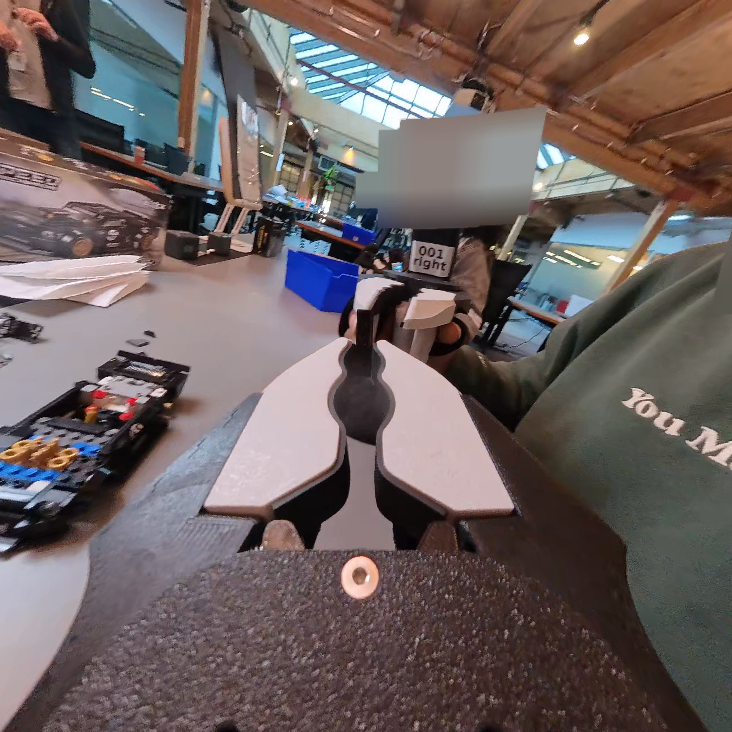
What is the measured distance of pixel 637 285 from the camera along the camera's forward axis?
1.048ft

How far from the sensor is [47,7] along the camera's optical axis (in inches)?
53.85

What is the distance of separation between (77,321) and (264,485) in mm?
443

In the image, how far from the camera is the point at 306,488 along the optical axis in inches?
2.61

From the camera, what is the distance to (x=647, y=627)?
0.175 m

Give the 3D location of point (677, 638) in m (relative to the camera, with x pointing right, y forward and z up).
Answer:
(0.166, 0.164, -0.145)

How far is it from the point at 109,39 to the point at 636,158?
783.8 cm

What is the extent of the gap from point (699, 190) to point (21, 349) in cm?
749.5

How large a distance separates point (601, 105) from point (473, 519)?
627.9 centimetres

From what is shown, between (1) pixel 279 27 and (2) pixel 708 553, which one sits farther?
(1) pixel 279 27

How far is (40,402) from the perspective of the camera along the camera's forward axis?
0.247 meters

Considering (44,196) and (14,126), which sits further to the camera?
(14,126)

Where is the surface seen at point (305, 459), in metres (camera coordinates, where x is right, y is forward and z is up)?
(-0.014, 0.073, -0.022)

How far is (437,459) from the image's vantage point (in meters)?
0.074

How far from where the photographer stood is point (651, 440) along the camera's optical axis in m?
0.218

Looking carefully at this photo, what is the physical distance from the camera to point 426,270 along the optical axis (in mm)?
301

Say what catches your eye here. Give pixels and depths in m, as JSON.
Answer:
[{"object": "grey table", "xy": [221, 328], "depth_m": 0.472}, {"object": "white paper bag", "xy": [66, 277], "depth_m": 0.385}, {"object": "partly built black lego car", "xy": [78, 428], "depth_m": 0.207}]
